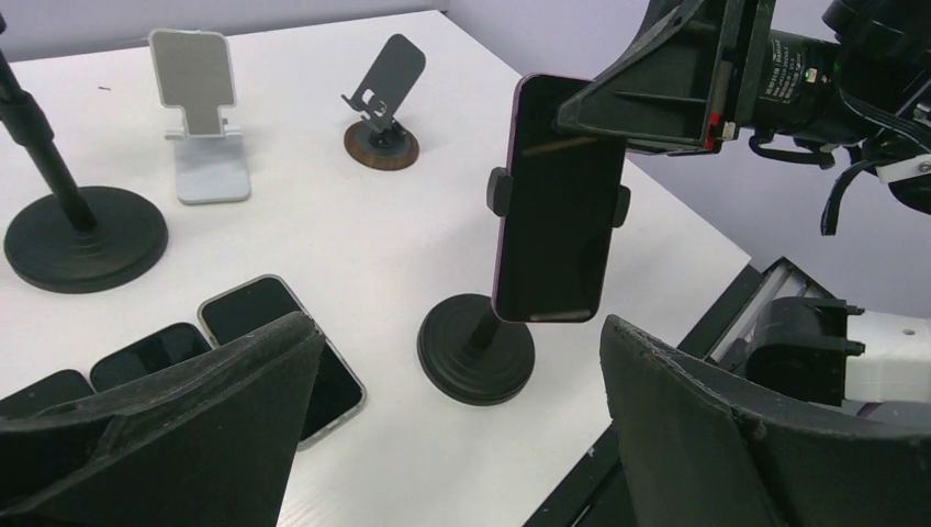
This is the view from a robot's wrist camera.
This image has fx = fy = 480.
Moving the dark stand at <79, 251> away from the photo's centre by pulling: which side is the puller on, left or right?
left
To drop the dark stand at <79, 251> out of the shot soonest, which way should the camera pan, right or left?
right
